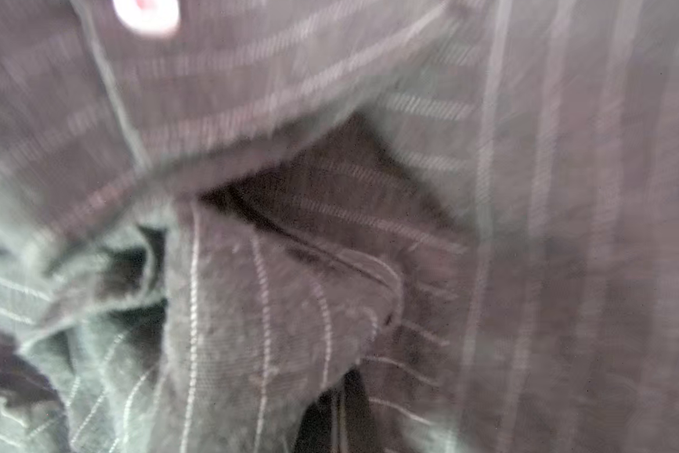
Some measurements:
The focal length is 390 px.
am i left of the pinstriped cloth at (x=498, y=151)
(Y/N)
Y
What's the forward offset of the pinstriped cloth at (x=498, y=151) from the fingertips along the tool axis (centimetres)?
2.0
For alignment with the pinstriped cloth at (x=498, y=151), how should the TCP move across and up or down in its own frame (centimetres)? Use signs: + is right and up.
3.8, 5.1
